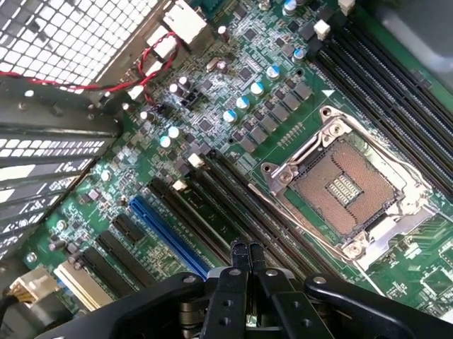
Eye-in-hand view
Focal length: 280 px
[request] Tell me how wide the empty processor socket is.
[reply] Around 2.3 inches across.
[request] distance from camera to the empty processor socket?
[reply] I'd estimate 7.6 inches.
